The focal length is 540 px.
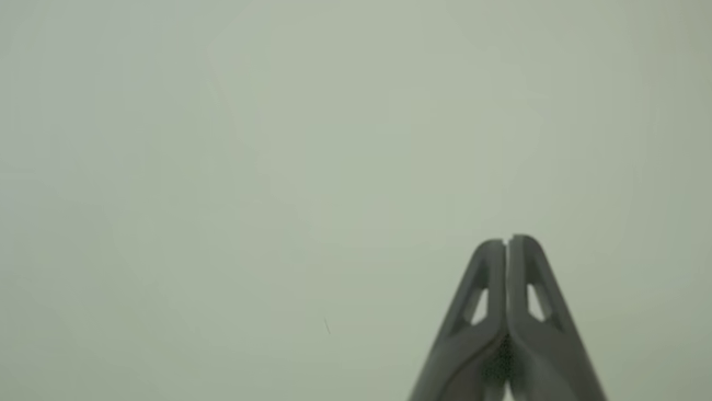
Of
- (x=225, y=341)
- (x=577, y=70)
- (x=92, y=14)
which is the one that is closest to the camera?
(x=577, y=70)

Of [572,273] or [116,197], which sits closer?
[572,273]

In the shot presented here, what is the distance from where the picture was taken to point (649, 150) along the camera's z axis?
668 millimetres

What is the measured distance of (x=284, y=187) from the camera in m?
0.814

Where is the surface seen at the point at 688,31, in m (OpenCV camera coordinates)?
(0.398, -0.210, 0.612)

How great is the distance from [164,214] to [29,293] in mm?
316

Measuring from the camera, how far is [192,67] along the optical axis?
778mm

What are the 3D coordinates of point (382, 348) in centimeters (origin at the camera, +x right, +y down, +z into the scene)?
(4.2, 24.5, 88.4)

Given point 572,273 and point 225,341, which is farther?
point 225,341

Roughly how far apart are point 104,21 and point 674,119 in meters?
0.730

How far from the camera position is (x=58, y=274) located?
97.1cm

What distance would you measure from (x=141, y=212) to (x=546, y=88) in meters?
0.608

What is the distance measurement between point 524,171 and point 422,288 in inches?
9.54

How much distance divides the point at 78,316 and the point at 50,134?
0.316m

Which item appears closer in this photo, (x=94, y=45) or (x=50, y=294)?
(x=94, y=45)

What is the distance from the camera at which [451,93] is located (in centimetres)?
70.6

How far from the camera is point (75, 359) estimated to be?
3.422ft

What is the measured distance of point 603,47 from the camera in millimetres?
644

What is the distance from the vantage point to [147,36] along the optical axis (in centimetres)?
77.8

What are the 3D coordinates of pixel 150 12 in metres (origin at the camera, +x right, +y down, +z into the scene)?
(-0.242, -0.224, 0.764)

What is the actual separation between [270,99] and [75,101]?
0.885 feet

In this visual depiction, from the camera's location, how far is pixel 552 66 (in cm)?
66.5

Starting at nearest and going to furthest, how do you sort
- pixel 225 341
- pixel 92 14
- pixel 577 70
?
pixel 577 70 → pixel 92 14 → pixel 225 341
